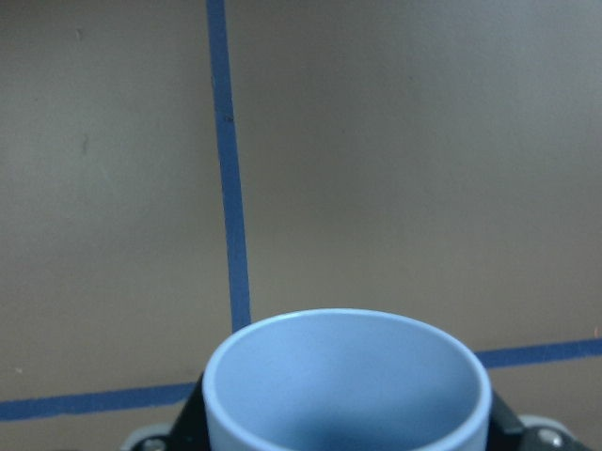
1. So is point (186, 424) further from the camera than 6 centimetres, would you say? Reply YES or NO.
YES
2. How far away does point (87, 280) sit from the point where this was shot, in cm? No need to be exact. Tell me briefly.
I'd say 22 centimetres.
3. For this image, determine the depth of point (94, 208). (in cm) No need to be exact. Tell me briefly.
23 centimetres.
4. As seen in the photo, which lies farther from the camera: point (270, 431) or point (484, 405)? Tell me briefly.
Probably point (270, 431).
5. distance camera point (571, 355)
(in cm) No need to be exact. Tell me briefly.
The depth is 24 centimetres.
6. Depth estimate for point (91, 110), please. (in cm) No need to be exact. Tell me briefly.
23 centimetres, roughly.
